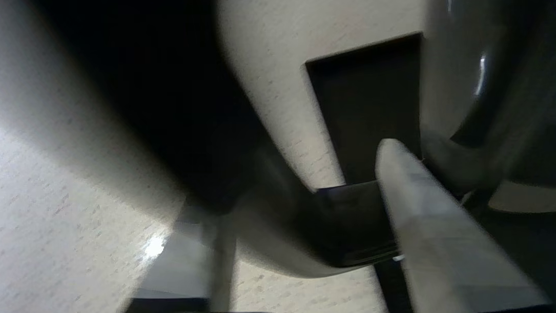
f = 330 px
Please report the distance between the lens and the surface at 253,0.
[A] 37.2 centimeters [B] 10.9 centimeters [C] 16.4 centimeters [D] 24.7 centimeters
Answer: [A] 37.2 centimeters
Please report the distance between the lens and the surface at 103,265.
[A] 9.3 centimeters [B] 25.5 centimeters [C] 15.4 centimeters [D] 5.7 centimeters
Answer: [B] 25.5 centimeters
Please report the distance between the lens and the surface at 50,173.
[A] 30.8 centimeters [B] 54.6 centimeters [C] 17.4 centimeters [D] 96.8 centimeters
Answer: [A] 30.8 centimeters
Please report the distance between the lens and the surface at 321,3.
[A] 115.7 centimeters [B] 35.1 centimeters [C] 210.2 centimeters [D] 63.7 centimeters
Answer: [B] 35.1 centimeters
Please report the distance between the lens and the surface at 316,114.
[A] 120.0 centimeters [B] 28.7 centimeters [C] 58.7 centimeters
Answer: [B] 28.7 centimeters
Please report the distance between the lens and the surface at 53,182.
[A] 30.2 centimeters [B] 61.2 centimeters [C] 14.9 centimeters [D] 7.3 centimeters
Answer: [A] 30.2 centimeters
